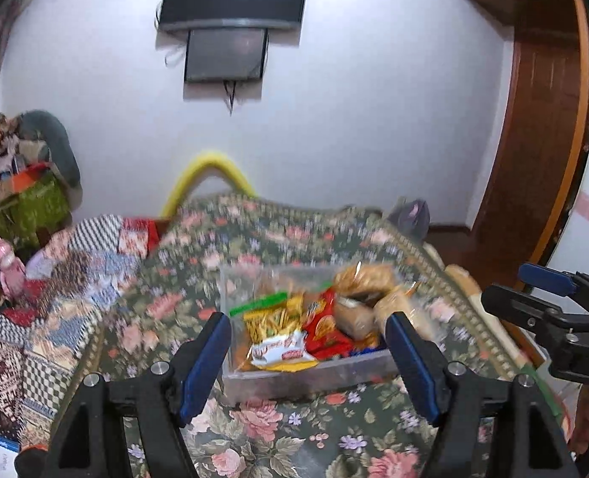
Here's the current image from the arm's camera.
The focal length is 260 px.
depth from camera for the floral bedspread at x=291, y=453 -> The depth is 19.6 centimetres.
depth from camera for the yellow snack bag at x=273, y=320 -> The depth is 24.9 centimetres.
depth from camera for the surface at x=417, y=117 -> The depth is 143.6 centimetres.
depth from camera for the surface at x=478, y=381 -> The depth is 6.1 centimetres.
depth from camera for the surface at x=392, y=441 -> The depth is 20.4 centimetres.
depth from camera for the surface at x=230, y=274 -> The depth is 32.8 centimetres.
